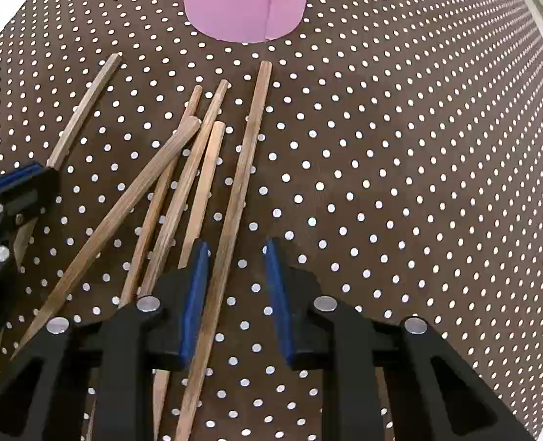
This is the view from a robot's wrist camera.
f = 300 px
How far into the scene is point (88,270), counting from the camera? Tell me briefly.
Around 126 mm.
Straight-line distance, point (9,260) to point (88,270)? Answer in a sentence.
My estimate is 57 mm.
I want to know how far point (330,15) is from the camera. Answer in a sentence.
Its depth is about 174 mm.
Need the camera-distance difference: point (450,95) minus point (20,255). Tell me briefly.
Around 56 mm deeper.
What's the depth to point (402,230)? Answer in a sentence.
Point (402,230) sits about 150 mm away.
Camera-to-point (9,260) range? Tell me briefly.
Approximately 69 mm.
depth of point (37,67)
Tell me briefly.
Depth: 140 mm.
